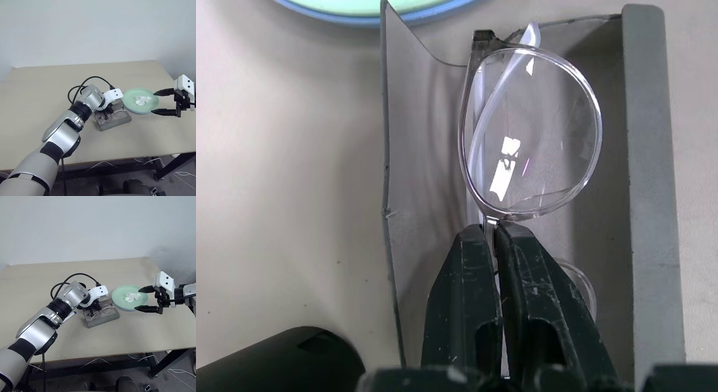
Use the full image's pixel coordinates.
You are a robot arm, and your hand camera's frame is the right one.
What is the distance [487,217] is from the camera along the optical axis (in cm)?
11.6

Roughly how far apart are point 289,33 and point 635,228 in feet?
0.58

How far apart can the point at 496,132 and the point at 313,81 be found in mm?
96

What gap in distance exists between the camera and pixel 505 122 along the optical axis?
0.403 ft

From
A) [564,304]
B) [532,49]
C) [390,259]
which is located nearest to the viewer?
[564,304]

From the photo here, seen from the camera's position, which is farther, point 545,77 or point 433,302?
point 545,77

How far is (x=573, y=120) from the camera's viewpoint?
12.1 cm

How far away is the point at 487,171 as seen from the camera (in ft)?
0.40

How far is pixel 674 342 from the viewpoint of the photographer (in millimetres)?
93

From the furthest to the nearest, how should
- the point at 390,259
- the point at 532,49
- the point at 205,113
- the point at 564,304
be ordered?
the point at 205,113, the point at 532,49, the point at 390,259, the point at 564,304

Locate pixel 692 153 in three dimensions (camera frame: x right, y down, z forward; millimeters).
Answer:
(89, -17, 121)

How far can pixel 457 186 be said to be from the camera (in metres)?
0.13

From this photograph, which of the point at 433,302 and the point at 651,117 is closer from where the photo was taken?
the point at 433,302

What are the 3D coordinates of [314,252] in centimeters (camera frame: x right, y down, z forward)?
(-6.6, 2.5, 14.7)

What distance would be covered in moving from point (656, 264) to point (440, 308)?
0.231 feet

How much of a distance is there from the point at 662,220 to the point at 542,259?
0.166 feet

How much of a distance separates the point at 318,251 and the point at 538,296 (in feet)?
0.38

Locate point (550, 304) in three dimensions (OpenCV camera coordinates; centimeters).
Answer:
(1.8, 2.1, 6.2)

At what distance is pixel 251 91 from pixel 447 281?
0.15m

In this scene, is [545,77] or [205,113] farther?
[205,113]

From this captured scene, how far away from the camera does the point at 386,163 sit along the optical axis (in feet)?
0.29

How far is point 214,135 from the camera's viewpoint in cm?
16.3

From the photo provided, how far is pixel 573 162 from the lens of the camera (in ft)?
0.40
